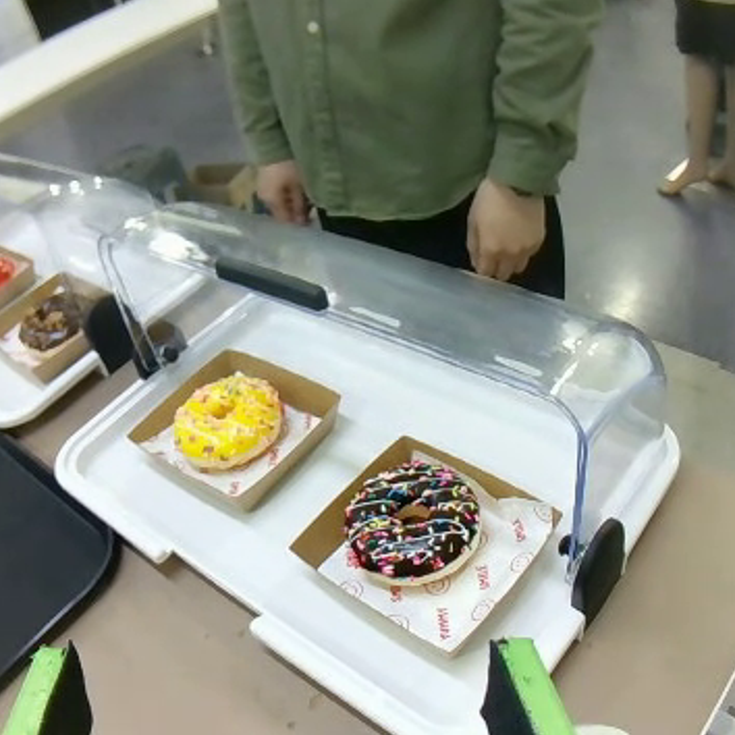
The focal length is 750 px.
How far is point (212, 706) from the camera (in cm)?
47.5
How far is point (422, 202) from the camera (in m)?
0.83
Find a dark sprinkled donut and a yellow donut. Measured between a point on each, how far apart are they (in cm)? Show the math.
Dark sprinkled donut: pixel (412, 520), depth ≈ 50.3 cm
Yellow donut: pixel (229, 422), depth ≈ 61.1 cm
Gap across the image ≈ 15.3 cm
Depth gap = 61.1 - 50.3 = 10.8 cm
Distance = sqrt(gap across the image^2 + depth gap^2) = sqrt(15.3^2 + 10.8^2) = 18.7 cm
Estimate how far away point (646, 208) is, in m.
2.33
